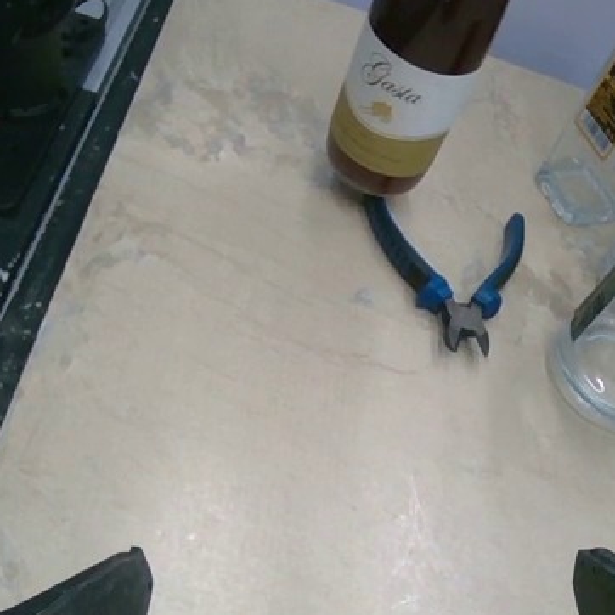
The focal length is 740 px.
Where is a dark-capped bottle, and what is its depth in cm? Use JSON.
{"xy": [437, 9], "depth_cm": 39.3}
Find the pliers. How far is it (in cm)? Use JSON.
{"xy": [462, 316], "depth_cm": 48.1}
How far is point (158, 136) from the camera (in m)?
0.51
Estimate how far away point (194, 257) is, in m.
0.46
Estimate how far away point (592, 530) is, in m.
0.45
